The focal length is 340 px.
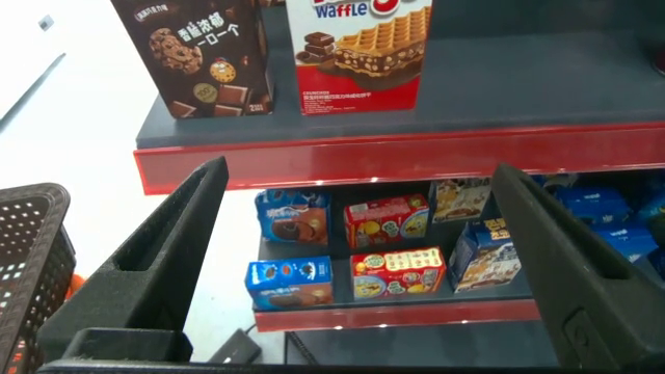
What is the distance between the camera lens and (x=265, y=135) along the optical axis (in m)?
0.272

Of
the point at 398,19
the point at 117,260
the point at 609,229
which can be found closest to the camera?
the point at 117,260

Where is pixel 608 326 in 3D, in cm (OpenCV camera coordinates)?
(5.9, 2.9, 7.1)

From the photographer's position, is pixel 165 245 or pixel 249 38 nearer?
pixel 165 245

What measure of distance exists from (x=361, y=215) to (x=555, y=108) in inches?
14.30

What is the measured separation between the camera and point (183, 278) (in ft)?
0.302

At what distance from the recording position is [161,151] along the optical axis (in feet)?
0.890

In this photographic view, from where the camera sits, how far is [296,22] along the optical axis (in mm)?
229

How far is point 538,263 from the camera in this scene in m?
0.097

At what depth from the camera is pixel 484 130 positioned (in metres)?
0.270

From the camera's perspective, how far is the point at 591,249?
85mm

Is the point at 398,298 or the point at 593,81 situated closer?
the point at 593,81

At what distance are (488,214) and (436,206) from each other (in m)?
0.120

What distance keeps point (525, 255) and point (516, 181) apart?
0.95 inches

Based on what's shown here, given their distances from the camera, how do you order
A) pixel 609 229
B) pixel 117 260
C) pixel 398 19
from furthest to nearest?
pixel 609 229, pixel 398 19, pixel 117 260

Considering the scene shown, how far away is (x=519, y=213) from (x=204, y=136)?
0.238 metres

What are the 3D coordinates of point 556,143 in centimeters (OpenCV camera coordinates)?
(17.8, -3.8, 26.8)

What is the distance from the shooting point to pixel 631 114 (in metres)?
0.272

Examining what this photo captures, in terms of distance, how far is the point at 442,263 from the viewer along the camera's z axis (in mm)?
535

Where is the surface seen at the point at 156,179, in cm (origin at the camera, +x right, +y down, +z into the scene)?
(-14.8, -1.1, 28.5)

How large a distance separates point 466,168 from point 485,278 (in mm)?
344

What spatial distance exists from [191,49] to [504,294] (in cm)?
57.1

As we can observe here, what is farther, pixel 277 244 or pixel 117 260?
pixel 277 244
